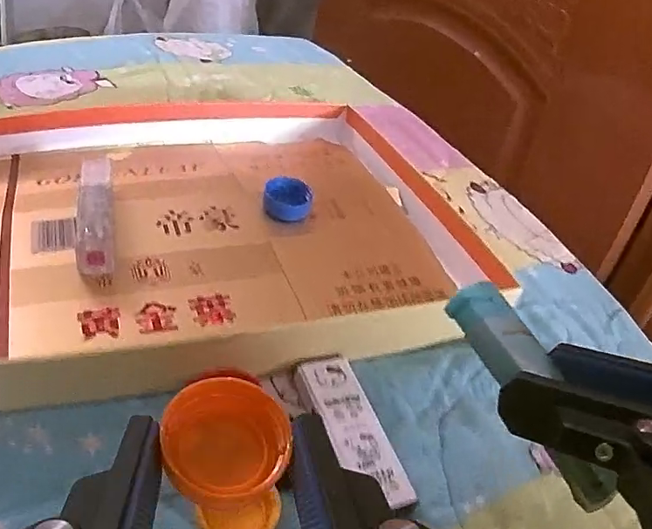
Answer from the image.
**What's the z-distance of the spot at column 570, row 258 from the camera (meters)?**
0.390 meters

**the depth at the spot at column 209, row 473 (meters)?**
0.111 meters

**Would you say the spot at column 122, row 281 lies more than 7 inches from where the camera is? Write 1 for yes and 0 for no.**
1

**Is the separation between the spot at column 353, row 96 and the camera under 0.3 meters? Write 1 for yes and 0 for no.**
0

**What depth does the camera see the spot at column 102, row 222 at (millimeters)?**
255 millimeters

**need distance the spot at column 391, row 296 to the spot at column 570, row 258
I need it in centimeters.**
18.4 centimeters

